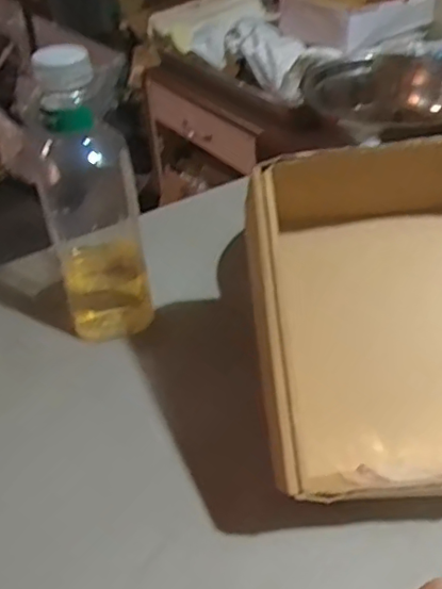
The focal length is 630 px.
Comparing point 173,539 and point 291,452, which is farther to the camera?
point 173,539

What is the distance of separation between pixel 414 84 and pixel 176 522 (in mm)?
692

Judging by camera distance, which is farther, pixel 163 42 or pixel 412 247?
pixel 163 42

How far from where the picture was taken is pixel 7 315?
24.85 inches

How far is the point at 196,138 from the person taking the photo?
126.0cm

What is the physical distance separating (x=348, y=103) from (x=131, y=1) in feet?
4.00

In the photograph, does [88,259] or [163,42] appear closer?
[88,259]

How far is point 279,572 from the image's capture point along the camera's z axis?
40.8 centimetres

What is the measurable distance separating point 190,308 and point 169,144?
874 millimetres

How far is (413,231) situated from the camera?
490 millimetres

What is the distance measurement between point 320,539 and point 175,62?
1000 mm

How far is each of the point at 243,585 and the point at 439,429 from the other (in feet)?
0.60

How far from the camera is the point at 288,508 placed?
0.47 m

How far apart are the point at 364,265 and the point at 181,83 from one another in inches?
33.06

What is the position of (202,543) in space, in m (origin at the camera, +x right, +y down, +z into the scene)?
(-0.012, 0.168, 0.420)

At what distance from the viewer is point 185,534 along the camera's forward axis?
16.69 inches

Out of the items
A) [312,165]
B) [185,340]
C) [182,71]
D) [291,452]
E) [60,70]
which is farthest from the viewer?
[182,71]

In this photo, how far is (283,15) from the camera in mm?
1031

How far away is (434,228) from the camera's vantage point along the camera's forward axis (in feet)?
1.61

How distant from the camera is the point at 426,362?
1.557 feet

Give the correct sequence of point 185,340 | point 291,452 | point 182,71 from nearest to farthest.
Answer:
point 291,452
point 185,340
point 182,71

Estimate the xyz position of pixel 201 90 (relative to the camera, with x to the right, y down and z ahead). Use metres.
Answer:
(-0.035, -0.379, 1.167)

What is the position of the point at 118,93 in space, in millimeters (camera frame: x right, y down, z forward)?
(-326, -644, 2028)
